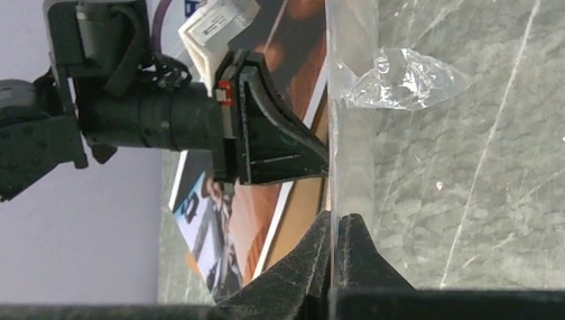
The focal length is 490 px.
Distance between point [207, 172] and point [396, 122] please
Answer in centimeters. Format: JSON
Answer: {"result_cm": 37.0}
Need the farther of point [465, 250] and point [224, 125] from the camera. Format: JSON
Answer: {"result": "point [224, 125]"}
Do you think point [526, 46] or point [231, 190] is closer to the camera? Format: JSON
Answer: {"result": "point [526, 46]"}
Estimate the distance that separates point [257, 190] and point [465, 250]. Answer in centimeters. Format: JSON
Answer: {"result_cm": 29.5}
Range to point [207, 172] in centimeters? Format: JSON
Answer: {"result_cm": 69.2}
